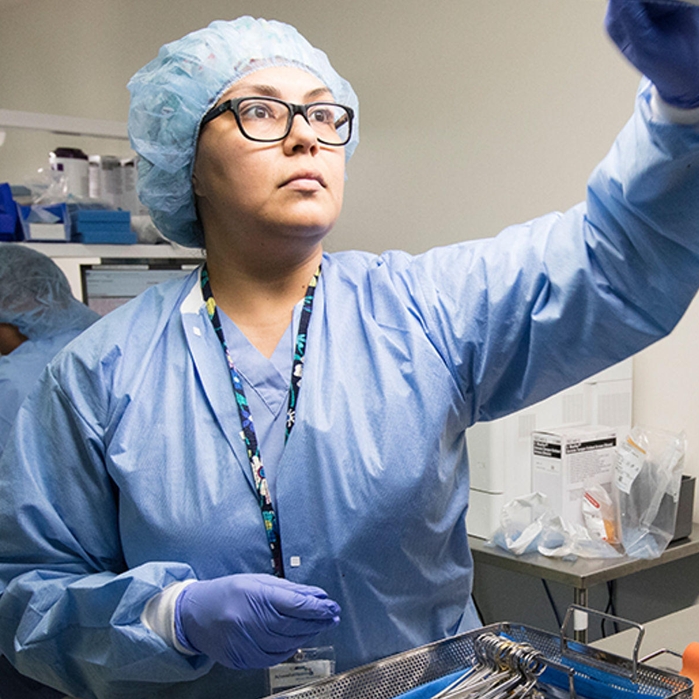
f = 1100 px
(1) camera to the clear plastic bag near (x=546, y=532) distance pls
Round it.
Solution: 1.94 meters
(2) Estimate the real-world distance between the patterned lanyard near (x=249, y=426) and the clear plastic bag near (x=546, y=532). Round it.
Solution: 1.00 meters
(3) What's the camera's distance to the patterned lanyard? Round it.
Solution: 1.01 meters
